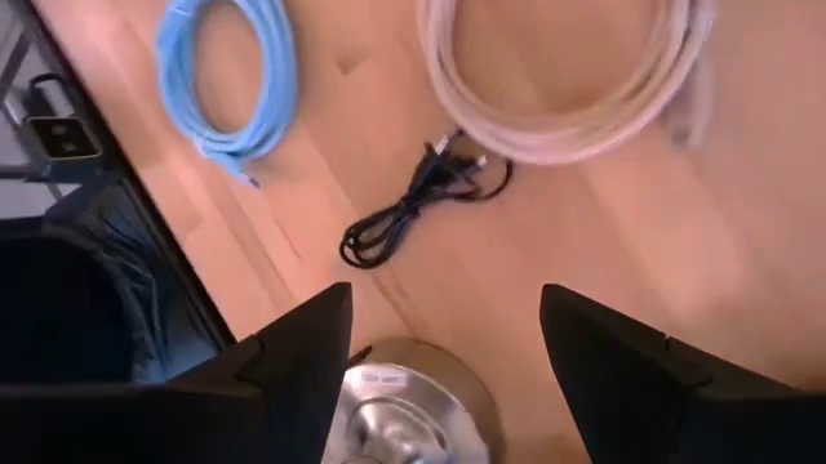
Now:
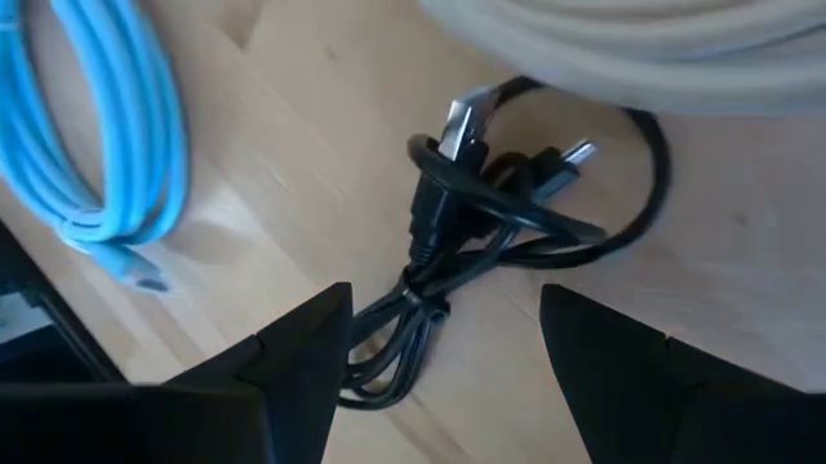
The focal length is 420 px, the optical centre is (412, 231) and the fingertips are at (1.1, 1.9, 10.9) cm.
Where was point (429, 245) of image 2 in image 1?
[419, 184]
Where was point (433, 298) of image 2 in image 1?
[413, 208]
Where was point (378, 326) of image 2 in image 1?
[381, 221]
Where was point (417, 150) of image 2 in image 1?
[428, 146]
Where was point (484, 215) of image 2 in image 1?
[443, 176]
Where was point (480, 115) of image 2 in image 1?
[448, 139]
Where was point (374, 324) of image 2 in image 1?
[384, 218]
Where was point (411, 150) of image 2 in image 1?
[425, 146]
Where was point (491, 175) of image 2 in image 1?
[450, 163]
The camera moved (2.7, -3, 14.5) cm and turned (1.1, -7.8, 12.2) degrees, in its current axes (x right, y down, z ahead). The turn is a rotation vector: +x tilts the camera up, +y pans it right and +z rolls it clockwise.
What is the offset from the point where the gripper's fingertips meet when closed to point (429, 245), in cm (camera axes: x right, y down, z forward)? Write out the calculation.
Match in image 1: (419, 184)
Lens distortion: small
Corrected for the turn = (419, 184) rotated by (-1.1, 7.8, -12.2) degrees = (467, 185)
Parallax in y = 185 - 245 = -60 px
Pixels from centre = 185 - 231 = -46 px
Depth = (focal length × move down - pixels from centre × move ahead) / parallax = (420 × (-3) - (-46) × 14.5) / (-60) = (-1260 - (-667)) / (-60) = -593 / (-60) = 9.9 cm
Right of the camera = (x - centre x) × depth / focal length = (429 - 412) × 9.9 / 420 = 0.4 cm
Down from the camera = (y - centre y) × depth / focal length = (245 - 231) × 9.9 / 420 = 0.3 cm
Offset = (right, down, depth) - fingertips = (0.4, 0.3, 9.9) - (1.1, 1.9, 10.9) = (-0.7, -1.6, -1.0) cm
Is that point where the fingertips would close? maybe
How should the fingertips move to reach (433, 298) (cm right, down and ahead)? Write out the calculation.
Match in image 1: (413, 208)
Lens distortion: small
Corrected for the turn = (413, 208) rotated by (-1.1, 7.8, -12.2) degrees = (466, 210)
Parallax in y = 210 - 298 = -88 px
Pixels from centre = 210 - 231 = -21 px
Depth = (focal length × move down - pixels from centre × move ahead) / parallax = (420 × (-3) - (-21) × 14.5) / (-88) = (-1260 - (-304.5)) / (-88) = -955.5 / (-88) = 10.9 cm
Right of the camera = (x - centre x) × depth / focal length = (433 - 412) × 10.9 / 420 = 0.5 cm
Down from the camera = (y - centre y) × depth / focal length = (298 - 231) × 10.9 / 420 = 1.7 cm
Offset = (right, down, depth) - fingertips = (0.5, 1.7, 10.9) - (1.1, 1.9, 10.9) = (-0.6, -0.2, 0.0) cm
Is that point where the fingertips would close? yes
